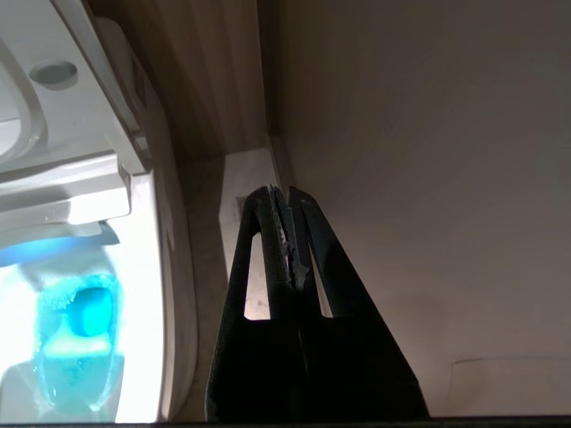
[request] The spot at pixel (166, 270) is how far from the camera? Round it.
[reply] 48 cm
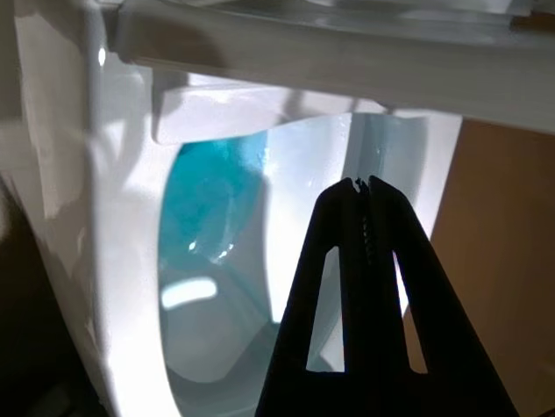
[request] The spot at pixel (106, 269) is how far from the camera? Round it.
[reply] 38 cm
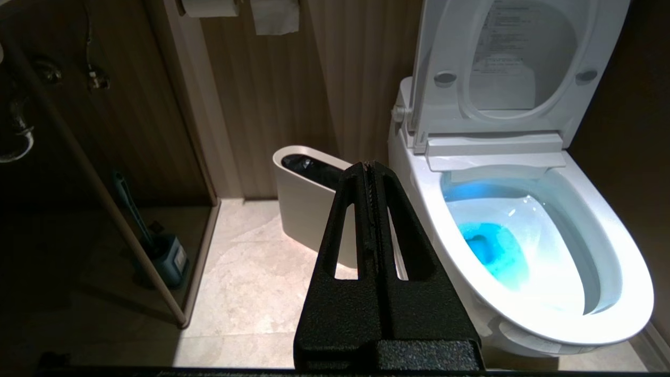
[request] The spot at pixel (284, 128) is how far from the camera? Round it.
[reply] 108 cm
